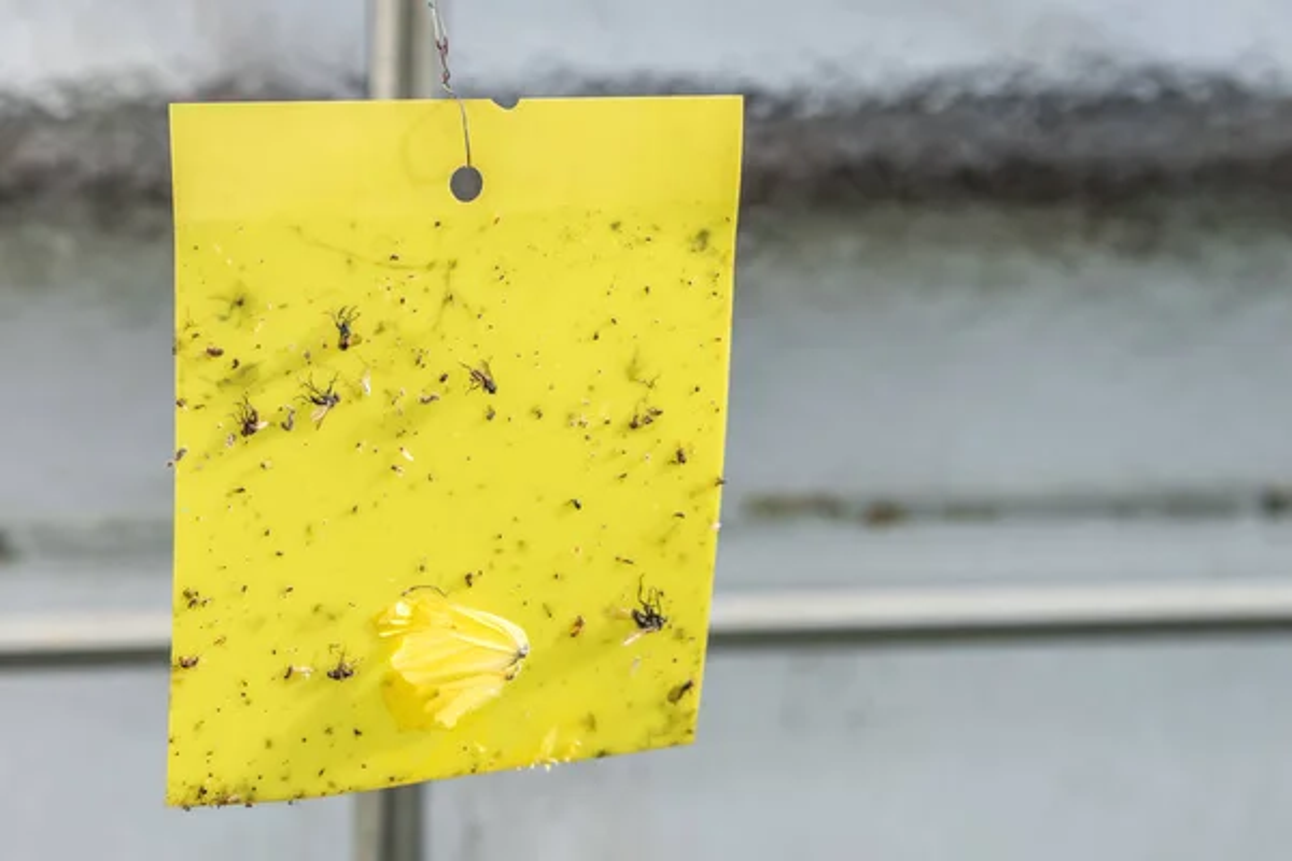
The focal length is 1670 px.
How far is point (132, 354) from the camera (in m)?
0.361
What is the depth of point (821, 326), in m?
0.376
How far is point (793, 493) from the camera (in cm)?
38.5
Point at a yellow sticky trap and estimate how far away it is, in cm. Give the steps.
Position in the image: (446, 433)
Edges: (362, 788), (524, 104)
Span in the image = √((524 - 362)² + (788 - 104)²) = 703 px
Physical span ≈ 13.5 cm
Distance from the camera = focal length × physical span / span in the image = 1670 × 13.5 / 703 = 32.1 cm
